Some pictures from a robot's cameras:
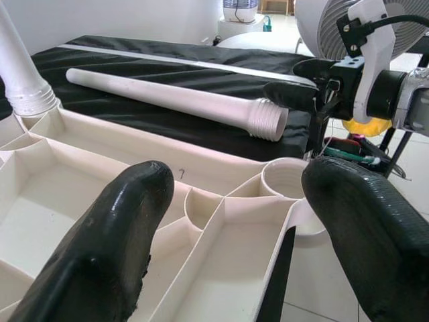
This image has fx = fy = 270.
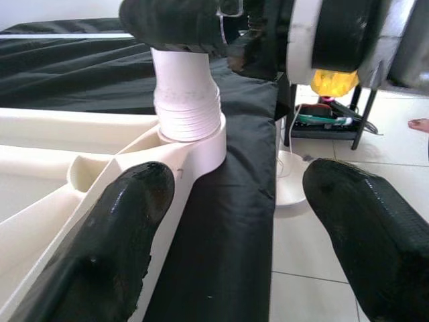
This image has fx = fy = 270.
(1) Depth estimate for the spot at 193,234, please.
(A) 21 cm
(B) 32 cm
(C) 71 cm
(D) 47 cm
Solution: (A) 21 cm
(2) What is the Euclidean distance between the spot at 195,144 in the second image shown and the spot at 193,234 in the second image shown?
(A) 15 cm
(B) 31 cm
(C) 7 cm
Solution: (C) 7 cm
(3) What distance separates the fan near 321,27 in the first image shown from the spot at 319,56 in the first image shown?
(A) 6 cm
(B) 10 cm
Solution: (A) 6 cm
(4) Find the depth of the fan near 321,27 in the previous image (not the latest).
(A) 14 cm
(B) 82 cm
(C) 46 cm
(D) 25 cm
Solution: (C) 46 cm
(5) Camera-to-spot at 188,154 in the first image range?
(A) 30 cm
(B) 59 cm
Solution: (A) 30 cm
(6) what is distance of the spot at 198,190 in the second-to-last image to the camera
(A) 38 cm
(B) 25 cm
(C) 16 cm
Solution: (B) 25 cm
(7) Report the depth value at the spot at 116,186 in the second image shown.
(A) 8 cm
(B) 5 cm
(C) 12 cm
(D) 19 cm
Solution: (A) 8 cm
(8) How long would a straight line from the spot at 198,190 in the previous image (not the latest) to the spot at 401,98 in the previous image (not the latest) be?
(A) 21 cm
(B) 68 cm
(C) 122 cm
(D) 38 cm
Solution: (A) 21 cm
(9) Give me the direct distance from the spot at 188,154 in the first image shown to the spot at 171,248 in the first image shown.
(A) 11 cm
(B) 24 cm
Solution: (A) 11 cm
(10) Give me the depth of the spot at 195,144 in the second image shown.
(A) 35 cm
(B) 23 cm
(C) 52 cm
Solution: (B) 23 cm
